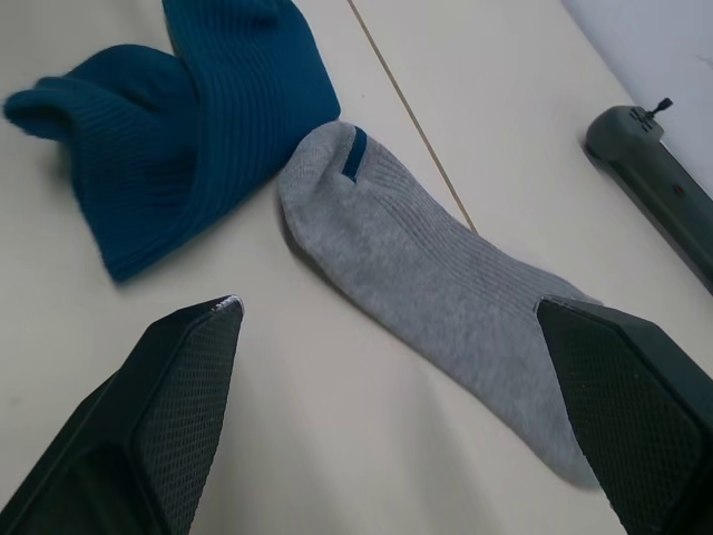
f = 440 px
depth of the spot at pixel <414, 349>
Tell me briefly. From the lens, the spot at pixel <414, 349> is about 17.1 cm away.
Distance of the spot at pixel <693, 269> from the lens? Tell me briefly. The distance from the camera to the spot at pixel <693, 269> is 34.9 cm.
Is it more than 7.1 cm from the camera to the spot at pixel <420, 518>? Yes
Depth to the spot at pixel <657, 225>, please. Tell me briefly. The camera sees the spot at pixel <657, 225> at a depth of 35.7 cm.
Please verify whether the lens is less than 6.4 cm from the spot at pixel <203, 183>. No
